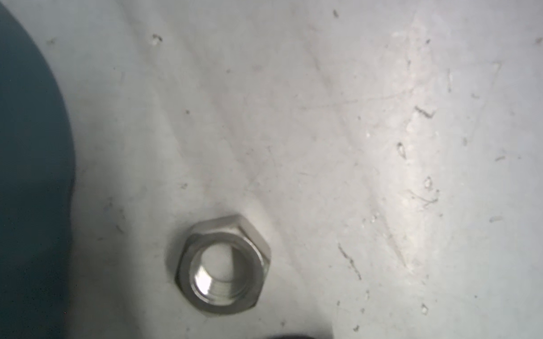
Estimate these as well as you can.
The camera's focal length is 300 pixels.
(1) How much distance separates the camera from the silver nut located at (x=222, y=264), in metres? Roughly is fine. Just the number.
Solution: 0.09
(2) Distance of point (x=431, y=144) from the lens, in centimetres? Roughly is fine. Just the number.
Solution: 9
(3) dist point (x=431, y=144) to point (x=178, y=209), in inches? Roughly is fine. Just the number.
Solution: 3
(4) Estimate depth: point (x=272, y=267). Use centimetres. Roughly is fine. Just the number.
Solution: 9
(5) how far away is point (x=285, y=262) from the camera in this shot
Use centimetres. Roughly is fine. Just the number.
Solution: 9
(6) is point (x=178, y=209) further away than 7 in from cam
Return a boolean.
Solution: False
